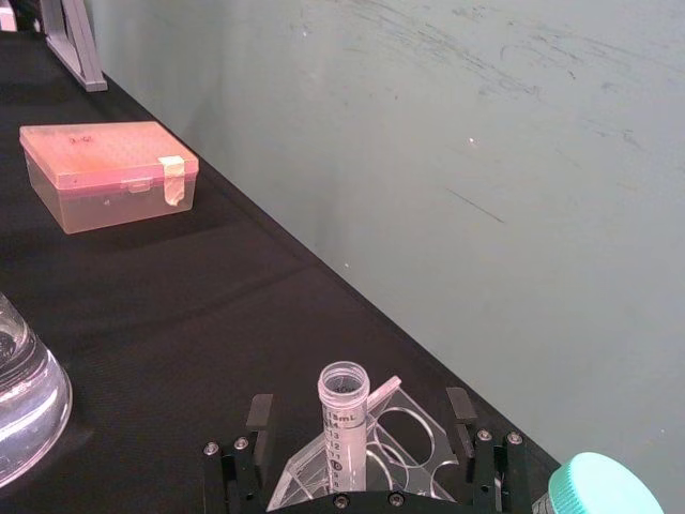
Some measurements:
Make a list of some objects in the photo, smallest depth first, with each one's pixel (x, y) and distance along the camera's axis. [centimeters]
- clear plastic centrifuge tube: [343, 387], 15.9 cm
- clear glass bottle: [35, 393], 19.6 cm
- pink plastic box: [89, 177], 31.8 cm
- gray metal frame: [66, 27], 58.7 cm

